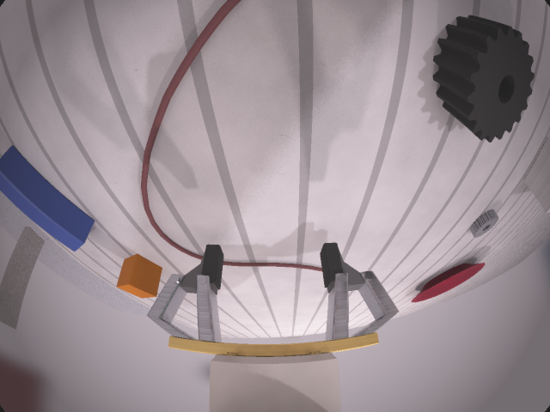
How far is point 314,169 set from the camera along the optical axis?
4.14 inches

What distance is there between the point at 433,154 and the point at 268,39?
0.11 meters

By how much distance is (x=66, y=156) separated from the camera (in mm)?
82

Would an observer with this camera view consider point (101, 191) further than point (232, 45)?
Yes

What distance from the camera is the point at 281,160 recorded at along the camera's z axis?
10.0 cm

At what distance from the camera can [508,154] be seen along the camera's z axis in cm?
9.0

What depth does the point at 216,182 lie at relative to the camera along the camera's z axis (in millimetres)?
109

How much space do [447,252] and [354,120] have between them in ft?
0.83

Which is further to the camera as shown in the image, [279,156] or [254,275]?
[254,275]

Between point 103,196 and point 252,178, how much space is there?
0.344 ft

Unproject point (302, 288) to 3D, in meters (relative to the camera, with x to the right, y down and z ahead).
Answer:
(0.034, 0.101, 0.242)

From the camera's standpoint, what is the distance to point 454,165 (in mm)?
102

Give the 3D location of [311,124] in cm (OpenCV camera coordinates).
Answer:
(1.6, -3.5, 8.6)

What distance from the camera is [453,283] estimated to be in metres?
0.33

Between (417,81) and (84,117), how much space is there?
0.16 metres

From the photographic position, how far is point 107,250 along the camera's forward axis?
0.17 m
